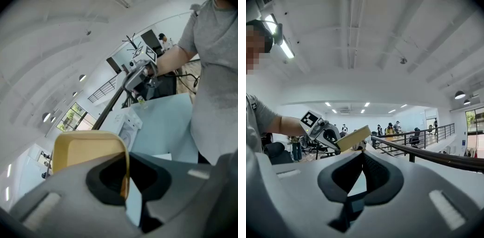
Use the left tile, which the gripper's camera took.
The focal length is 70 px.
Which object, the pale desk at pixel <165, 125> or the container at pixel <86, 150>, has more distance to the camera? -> pale desk
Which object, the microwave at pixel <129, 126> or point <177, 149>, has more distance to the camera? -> microwave at pixel <129, 126>
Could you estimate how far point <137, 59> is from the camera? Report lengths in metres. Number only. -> 0.206
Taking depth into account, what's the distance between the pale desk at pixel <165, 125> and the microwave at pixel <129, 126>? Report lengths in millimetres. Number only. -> 326
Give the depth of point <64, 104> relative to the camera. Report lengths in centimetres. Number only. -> 504.9
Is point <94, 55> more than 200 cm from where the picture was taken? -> yes
